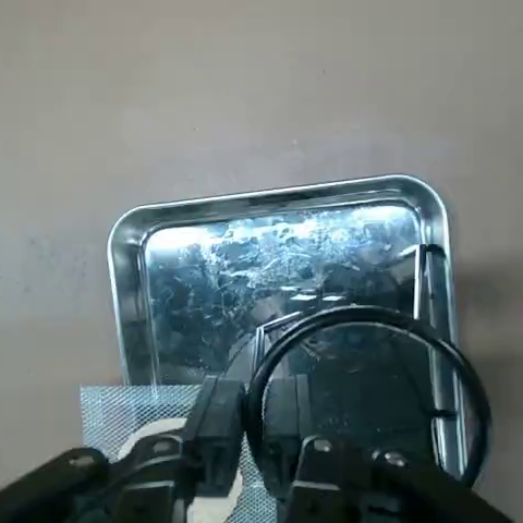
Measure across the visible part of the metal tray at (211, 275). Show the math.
Real span ~ 20.6 cm
Edge pixels: (113, 301), (451, 259)
Apparent span = sqrt((451 - 113)**2 + (301 - 259)**2) = 341 px
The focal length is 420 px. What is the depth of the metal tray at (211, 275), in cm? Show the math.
Depth = focal length * real span / apparent span = 420 * 20.6 / 341 = 25.4 cm
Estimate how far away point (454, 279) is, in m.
0.249
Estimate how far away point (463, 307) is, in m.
0.250
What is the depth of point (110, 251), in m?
0.263
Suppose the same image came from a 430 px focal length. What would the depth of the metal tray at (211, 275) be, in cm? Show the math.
Depth = focal length * real span / apparent span = 430 * 20.6 / 341 = 26.0 cm
